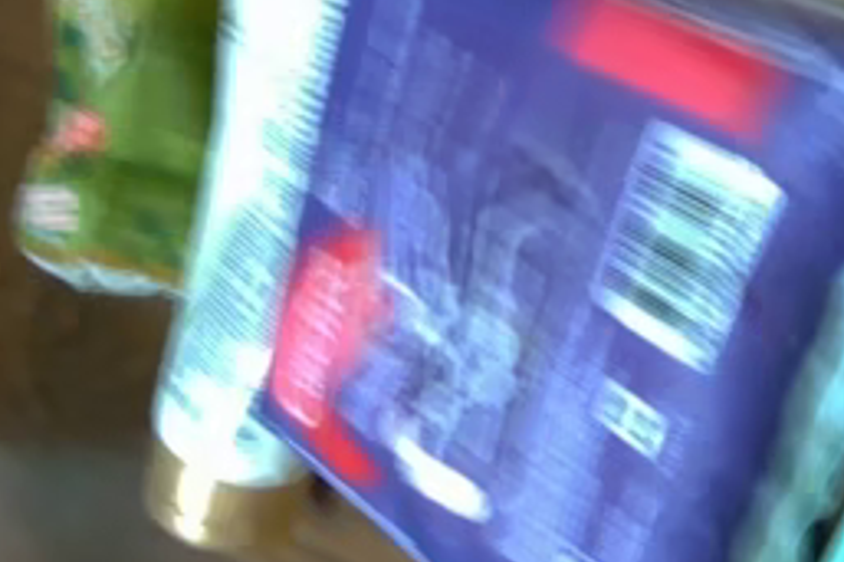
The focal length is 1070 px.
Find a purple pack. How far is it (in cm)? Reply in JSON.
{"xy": [648, 146], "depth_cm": 17.1}
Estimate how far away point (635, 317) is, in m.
0.18
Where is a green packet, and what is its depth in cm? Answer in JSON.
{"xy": [116, 162], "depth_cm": 29.7}
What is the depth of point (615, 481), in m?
0.18
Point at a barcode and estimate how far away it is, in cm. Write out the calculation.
Pixel: (701, 195)
Edges: (646, 338), (720, 148)
Apparent size = sqrt((720 - 646)^2 + (338 - 148)^2) = 204 px
True size ≈ 3.3 cm
Depth = focal length * true size / apparent size = 1070 * 3.3 / 204 = 17.3 cm
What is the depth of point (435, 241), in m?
0.20
